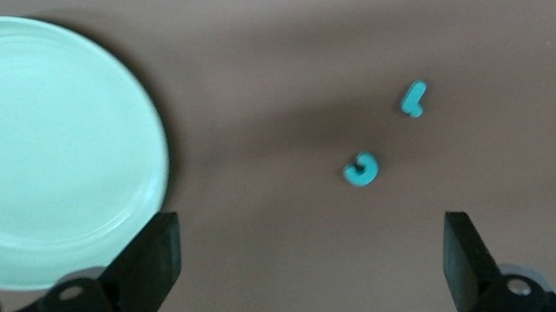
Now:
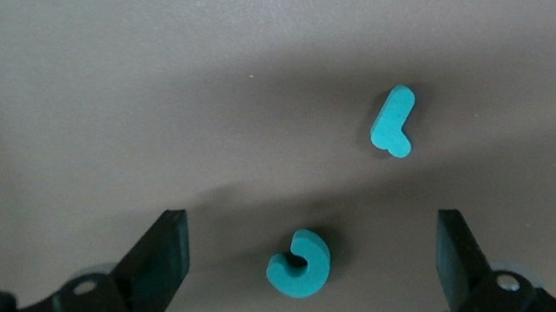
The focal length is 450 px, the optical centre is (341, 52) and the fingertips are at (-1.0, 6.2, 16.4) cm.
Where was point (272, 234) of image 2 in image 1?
[346, 154]
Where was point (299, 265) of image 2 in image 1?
[361, 169]
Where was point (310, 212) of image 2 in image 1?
[366, 144]
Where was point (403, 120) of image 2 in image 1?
[419, 98]
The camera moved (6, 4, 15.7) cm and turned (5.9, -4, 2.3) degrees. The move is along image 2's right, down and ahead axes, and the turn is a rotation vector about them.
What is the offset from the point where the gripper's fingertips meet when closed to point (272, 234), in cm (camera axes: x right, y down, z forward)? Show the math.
Same point in image 1: (346, 154)
Lens distortion: small
Corrected for the turn = (346, 154) rotated by (-5.9, 4, -2.3) degrees = (383, 204)
Parallax in x = 383 - 272 = 111 px
Pixels from centre = 383 - 341 = 42 px
Depth = (focal length * move right - pixels from centre * move ahead) / parallax = (450 * 6 - 42 * 15.7) / 111 = (2700 - 659.4) / 111 = 2040.6 / 111 = 18.4 cm
Right of the camera = (x - centre x) * depth / focal length = (272 - 341) * 18.4 / 450 = -2.8 cm
Down from the camera = (y - centre y) * depth / focal length = (234 - 52) * 18.4 / 450 = 7.4 cm
From the fingertips = (right, down, depth) - fingertips = (-2.8, 7.4, 18.4) - (-1.0, 6.2, 16.4) = (-1.8, 1.2, 2.0) cm
If I closed now, would that point be between the fingertips? no
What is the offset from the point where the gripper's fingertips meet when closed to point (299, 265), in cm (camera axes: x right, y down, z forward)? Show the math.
Same point in image 1: (361, 169)
Lens distortion: small
Corrected for the turn = (361, 169) rotated by (-5.9, 4, -2.3) degrees = (400, 219)
Parallax in x = 400 - 299 = 101 px
Pixels from centre = 400 - 341 = 59 px
Depth = (focal length * move right - pixels from centre * move ahead) / parallax = (450 * 6 - 59 * 15.7) / 101 = (2700 - 926.3) / 101 = 1773.7 / 101 = 17.6 cm
Right of the camera = (x - centre x) * depth / focal length = (299 - 341) * 17.6 / 450 = -1.6 cm
Down from the camera = (y - centre y) * depth / focal length = (265 - 52) * 17.6 / 450 = 8.3 cm
From the fingertips = (right, down, depth) - fingertips = (-1.6, 8.3, 17.6) - (-1.0, 6.2, 16.4) = (-0.6, 2.1, 1.2) cm
If I closed now, would that point be between the fingertips? no
